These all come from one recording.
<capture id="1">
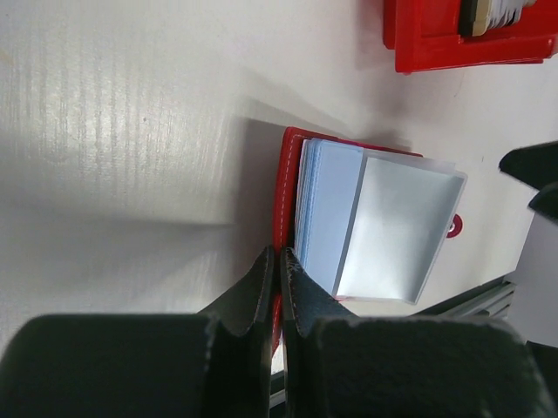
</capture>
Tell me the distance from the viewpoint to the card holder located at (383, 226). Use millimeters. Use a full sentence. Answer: The card holder located at (383, 226) lies at roughly 190 millimeters from the camera.
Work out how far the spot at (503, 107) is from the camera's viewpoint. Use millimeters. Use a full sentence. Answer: As far as I can tell, the spot at (503, 107) is 351 millimeters from the camera.
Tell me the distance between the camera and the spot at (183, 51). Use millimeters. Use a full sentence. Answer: Looking through the camera, the spot at (183, 51) is about 115 millimeters away.
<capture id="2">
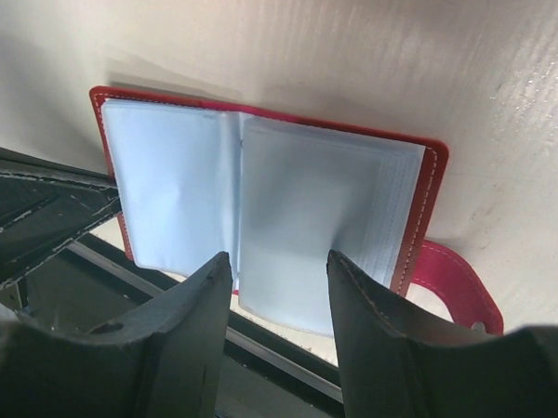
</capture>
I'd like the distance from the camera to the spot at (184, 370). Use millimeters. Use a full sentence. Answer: The photo places the spot at (184, 370) at a depth of 77 millimeters.
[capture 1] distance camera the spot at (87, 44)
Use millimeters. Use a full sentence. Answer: The range from the camera to the spot at (87, 44) is 96 millimeters.
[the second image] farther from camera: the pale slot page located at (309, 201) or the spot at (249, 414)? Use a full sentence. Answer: Comparing the spot at (249, 414) and the pale slot page located at (309, 201), the more distant object is the spot at (249, 414).
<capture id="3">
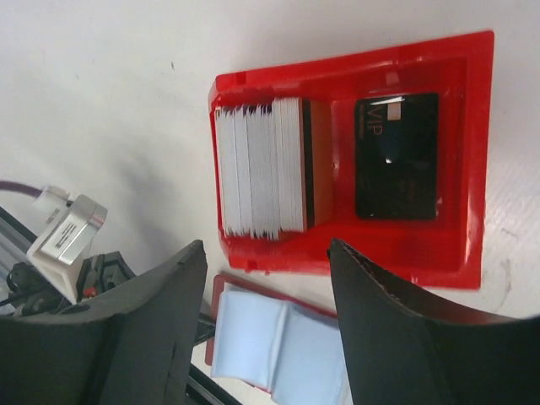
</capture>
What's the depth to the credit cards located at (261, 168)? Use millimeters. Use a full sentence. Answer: The camera sees the credit cards located at (261, 168) at a depth of 217 millimeters.
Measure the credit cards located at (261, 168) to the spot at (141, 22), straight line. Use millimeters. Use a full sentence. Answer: The real-world distance between the credit cards located at (261, 168) and the spot at (141, 22) is approximately 212 millimeters.
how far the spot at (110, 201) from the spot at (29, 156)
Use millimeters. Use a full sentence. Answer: From the spot at (110, 201) to the spot at (29, 156) it is 138 millimeters.
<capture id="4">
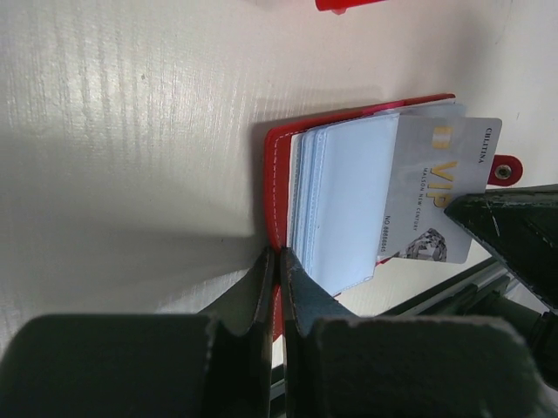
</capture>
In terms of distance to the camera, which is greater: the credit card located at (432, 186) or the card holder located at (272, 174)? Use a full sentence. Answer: In this photo, of the credit card located at (432, 186) and the card holder located at (272, 174), the more distant one is the credit card.
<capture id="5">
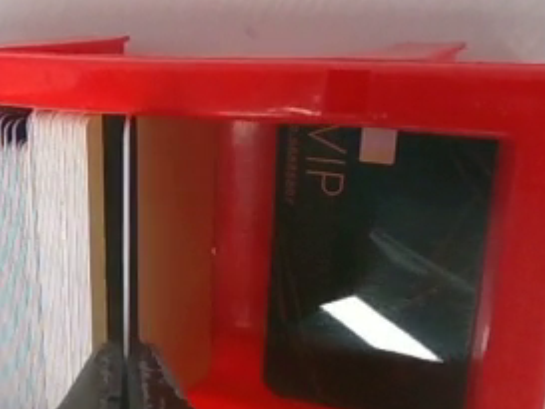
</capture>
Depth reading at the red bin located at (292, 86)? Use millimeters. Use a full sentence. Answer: The red bin located at (292, 86) sits 136 millimeters from the camera.
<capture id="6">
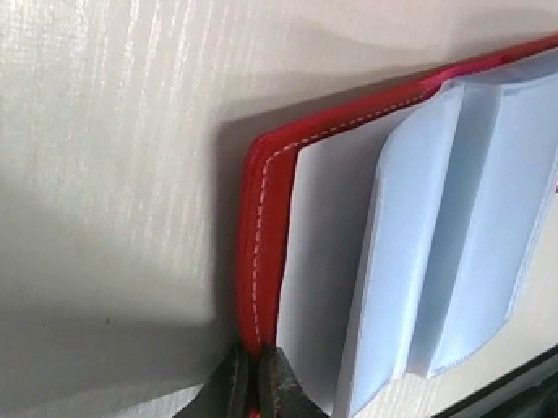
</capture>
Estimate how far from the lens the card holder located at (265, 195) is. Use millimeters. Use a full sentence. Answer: Along the camera's viewing axis, the card holder located at (265, 195) is 127 millimeters out.
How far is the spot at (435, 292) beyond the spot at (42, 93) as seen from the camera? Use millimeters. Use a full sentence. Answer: The spot at (435, 292) sits deeper in the scene than the spot at (42, 93), by 97 millimeters.
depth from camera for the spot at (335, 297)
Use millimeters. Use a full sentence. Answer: From where the picture was taken, the spot at (335, 297) is about 162 millimeters away.
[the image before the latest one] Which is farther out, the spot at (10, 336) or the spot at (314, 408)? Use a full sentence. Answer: Comparing the spot at (314, 408) and the spot at (10, 336), the more distant object is the spot at (314, 408).
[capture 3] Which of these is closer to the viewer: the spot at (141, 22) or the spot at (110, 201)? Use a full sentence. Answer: Comparing the spot at (141, 22) with the spot at (110, 201), the nearer to the camera is the spot at (141, 22).
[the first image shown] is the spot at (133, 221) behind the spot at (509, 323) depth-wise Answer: no
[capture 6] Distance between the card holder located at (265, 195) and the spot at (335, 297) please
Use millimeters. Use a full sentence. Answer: The distance separating the card holder located at (265, 195) and the spot at (335, 297) is roughly 47 millimeters.
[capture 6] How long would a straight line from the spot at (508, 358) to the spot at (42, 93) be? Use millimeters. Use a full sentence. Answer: A straight line from the spot at (508, 358) to the spot at (42, 93) would be 281 millimeters long.
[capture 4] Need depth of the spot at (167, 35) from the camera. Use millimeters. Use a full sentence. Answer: The spot at (167, 35) has a depth from the camera of 90 millimeters.
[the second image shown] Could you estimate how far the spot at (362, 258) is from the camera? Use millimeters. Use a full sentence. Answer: The spot at (362, 258) sits 163 millimeters from the camera.
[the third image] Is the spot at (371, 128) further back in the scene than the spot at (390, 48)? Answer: yes
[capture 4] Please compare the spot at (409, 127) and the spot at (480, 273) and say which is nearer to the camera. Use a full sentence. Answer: Looking at the spot at (409, 127) and the spot at (480, 273), what sits nearer the lens is the spot at (409, 127).
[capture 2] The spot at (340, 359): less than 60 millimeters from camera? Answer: no
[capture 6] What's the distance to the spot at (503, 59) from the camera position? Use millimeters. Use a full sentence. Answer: The distance from the camera to the spot at (503, 59) comes out to 184 millimeters.
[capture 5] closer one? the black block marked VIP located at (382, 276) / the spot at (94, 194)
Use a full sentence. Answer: The black block marked VIP located at (382, 276) and the spot at (94, 194) differ in depth, and the closer of them is the spot at (94, 194).
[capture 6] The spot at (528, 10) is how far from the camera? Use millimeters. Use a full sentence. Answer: The spot at (528, 10) sits 190 millimeters from the camera.
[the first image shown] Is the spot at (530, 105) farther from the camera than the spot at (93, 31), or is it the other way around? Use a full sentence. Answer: Checking the spot at (530, 105) against the spot at (93, 31), the farther from the camera turns out to be the spot at (530, 105).
